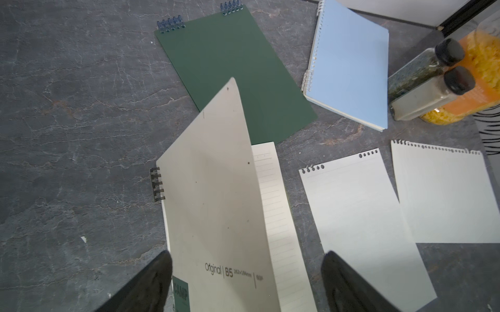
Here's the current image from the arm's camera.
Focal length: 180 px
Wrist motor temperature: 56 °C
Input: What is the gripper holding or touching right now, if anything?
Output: Nothing that can be seen
Input: Going 8 cm along the direction the fingers point: short of the raised cover at (216, 203) still? Return a boolean.
Output: false
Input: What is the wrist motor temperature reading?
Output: 56 °C
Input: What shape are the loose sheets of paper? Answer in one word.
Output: Rectangular
Input: Is the raised cover at (216, 203) left or right of the robot hand? Answer in a sentence.
Output: To bring the tool in line with the raised cover at (216, 203), nudge it left.
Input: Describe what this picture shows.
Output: Several notebooks, one with its cover partly lifted, and two loose white sheets lie on a dark grey surface, with black-capped bottles and something orange-yellow at the upper right.
